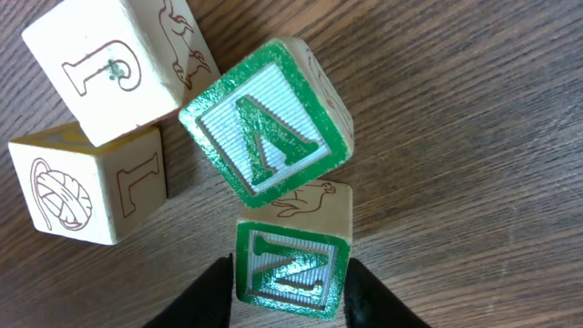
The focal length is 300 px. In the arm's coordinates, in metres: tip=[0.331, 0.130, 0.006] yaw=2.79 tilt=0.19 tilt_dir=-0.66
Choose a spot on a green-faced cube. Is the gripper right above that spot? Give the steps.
Green-faced cube: pixel (294, 233)
Going straight down, the gripper lands at: (288, 271)
Error right in the image ≈ 0.004 m
Error up in the image ≈ 0.024 m
Image right, in the arm's axes = (cos(yaw), sin(yaw)) = (cos(2.79), sin(2.79)) = (-0.939, 0.344)
Image up, in the arm's axes = (-sin(yaw), cos(yaw)) = (-0.344, -0.939)
Move = error right × image right + error up × image up = 0.004 × (-0.939, 0.344) + 0.024 × (-0.344, -0.939) = (-0.012, -0.021) m
New position = tip + move = (0.331, 0.130) + (-0.012, -0.021) = (0.319, 0.109) m
Length of the move = √((-0.012)² + (-0.021)²) = 0.024 m
Lined up (within 0.02 m)? 0.024 ≥ 0.02, so no
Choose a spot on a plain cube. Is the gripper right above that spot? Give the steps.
Plain cube: pixel (94, 187)
Going straight down, the gripper lands at: (288, 271)
Error right in the image ≈ -0.051 m
Error up in the image ≈ 0.031 m
Image right, in the arm's axes = (cos(yaw), sin(yaw)) = (cos(2.79), sin(2.79)) = (-0.939, 0.344)
Image up, in the arm's axes = (-sin(yaw), cos(yaw)) = (-0.344, -0.939)
Move = error right × image right + error up × image up = -0.051 × (-0.939, 0.344) + 0.031 × (-0.344, -0.939) = (0.037, -0.047) m
New position = tip + move = (0.331, 0.130) + (0.037, -0.047) = (0.368, 0.083) m
Length of the move = √(0.037² + (-0.047)²) = 0.060 m
Lined up (within 0.02 m)? 0.060 ≥ 0.02, so no
